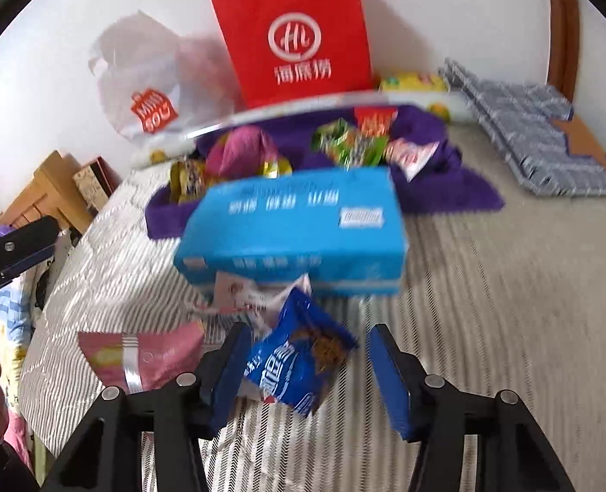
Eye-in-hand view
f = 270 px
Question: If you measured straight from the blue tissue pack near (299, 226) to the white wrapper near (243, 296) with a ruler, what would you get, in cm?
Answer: A straight line from the blue tissue pack near (299, 226) to the white wrapper near (243, 296) would be 5.8 cm long.

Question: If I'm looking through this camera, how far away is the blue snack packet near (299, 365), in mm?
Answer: The distance from the camera to the blue snack packet near (299, 365) is 135 mm.

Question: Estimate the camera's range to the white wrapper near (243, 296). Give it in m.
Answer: From the viewpoint of this photo, the white wrapper near (243, 296) is 0.167 m away.

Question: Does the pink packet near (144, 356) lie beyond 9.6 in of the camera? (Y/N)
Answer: N

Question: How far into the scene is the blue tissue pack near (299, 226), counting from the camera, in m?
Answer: Seen from the camera, the blue tissue pack near (299, 226) lies at a depth of 0.162 m.

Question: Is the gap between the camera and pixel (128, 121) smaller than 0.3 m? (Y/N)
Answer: N

